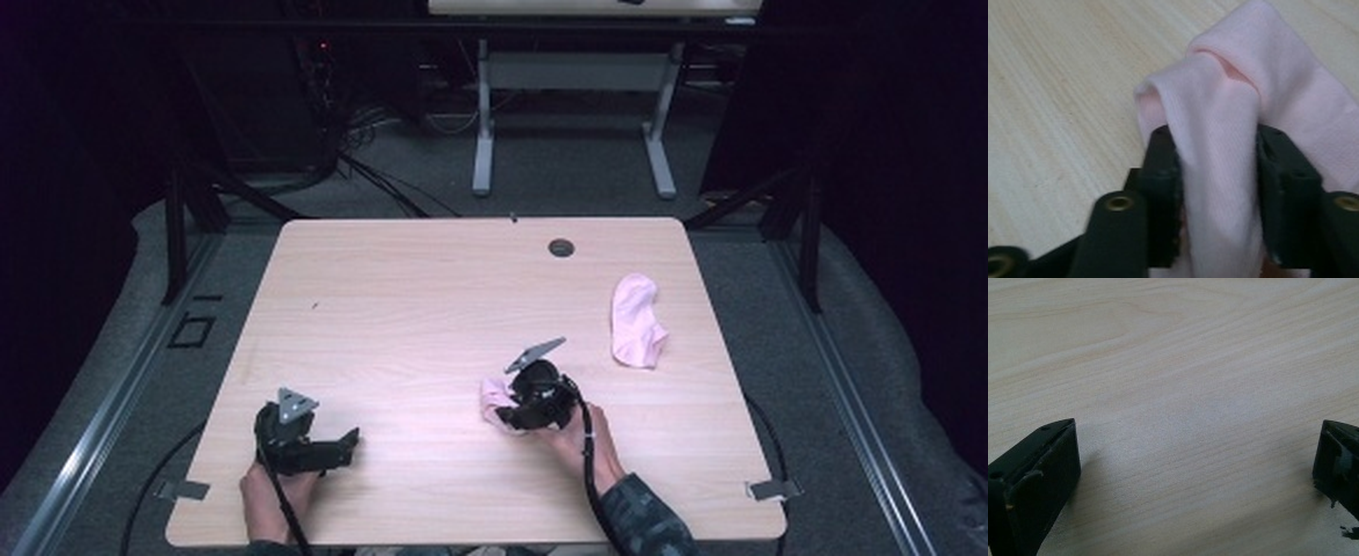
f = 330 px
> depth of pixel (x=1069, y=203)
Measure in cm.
12.3 centimetres
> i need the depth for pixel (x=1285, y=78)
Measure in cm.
9.4 centimetres
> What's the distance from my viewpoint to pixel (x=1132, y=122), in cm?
12.7 centimetres
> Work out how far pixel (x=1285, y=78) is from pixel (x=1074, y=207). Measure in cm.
8.5 centimetres
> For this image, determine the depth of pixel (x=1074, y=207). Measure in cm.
12.2 centimetres
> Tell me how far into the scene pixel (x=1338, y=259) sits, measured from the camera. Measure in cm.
5.6 centimetres
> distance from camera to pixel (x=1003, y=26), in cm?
15.3 centimetres
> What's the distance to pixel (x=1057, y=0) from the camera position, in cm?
15.1 centimetres
